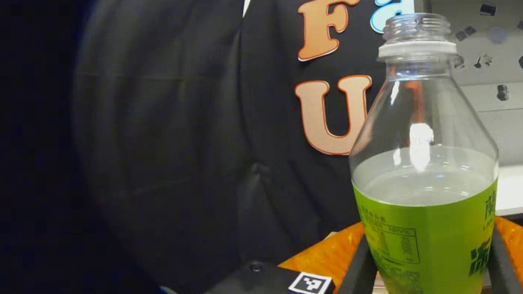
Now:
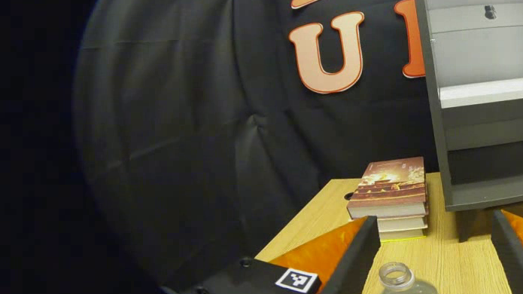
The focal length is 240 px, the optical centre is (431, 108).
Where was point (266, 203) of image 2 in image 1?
[265, 246]
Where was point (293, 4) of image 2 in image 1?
[300, 55]
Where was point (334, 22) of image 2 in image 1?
[341, 83]
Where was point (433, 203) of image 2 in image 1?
hidden
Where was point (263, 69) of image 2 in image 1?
[267, 119]
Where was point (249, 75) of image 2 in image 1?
[253, 122]
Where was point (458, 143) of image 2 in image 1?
hidden
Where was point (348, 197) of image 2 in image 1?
hidden
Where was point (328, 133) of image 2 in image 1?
[330, 190]
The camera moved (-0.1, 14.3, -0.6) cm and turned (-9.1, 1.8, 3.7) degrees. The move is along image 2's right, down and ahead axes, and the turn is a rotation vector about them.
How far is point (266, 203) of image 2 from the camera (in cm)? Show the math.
Same point in image 1: (265, 246)
Lens distortion: too large to triangulate
Depth ≈ 72.2 cm
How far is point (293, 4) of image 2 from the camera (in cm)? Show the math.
Same point in image 1: (300, 55)
Lens distortion: too large to triangulate
Depth ≈ 76.7 cm
